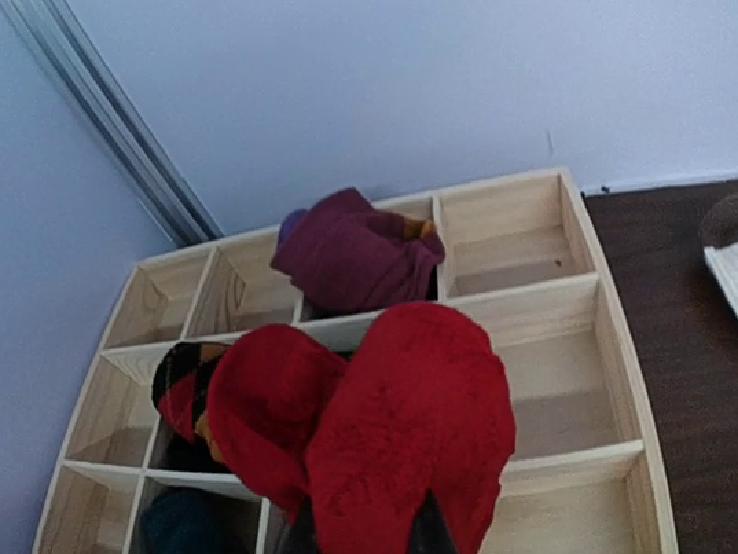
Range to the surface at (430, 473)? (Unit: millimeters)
82mm.

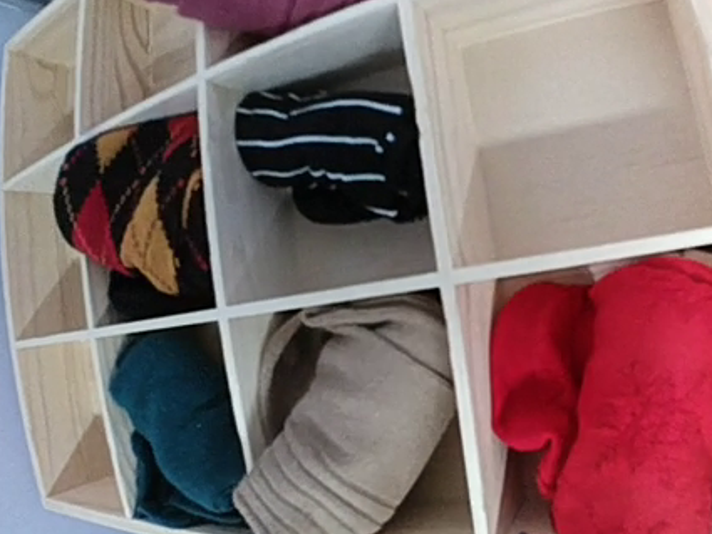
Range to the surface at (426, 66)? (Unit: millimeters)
162mm.

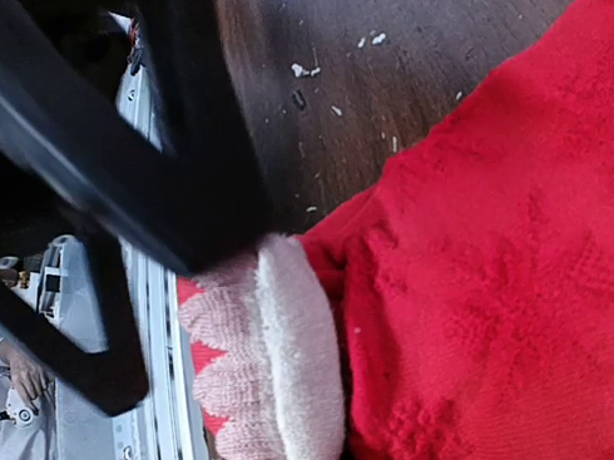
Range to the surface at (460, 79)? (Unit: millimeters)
84mm.

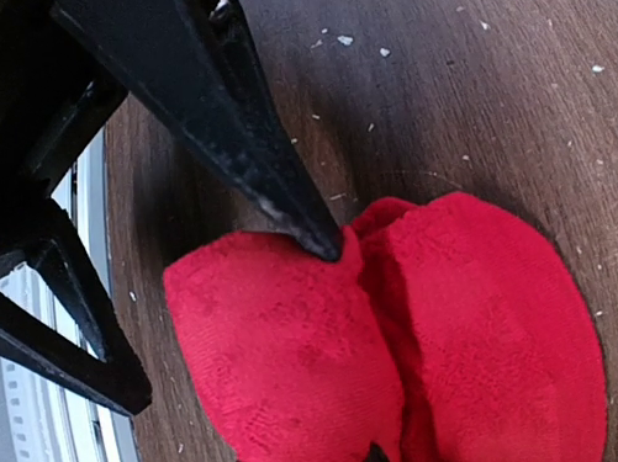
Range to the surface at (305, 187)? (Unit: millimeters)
78mm.

